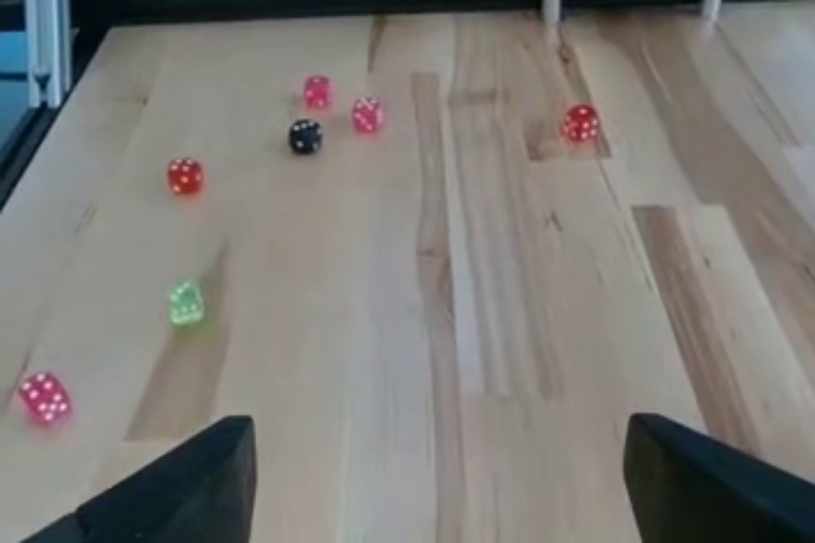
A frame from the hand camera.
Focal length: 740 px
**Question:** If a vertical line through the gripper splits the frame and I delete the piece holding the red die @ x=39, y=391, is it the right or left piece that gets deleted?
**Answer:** left

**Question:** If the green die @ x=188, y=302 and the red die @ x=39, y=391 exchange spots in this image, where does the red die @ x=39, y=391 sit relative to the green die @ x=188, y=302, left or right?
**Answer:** right

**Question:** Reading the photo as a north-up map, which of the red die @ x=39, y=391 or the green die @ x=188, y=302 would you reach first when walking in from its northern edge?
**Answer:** the green die

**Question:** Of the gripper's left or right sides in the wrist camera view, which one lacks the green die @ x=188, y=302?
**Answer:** right

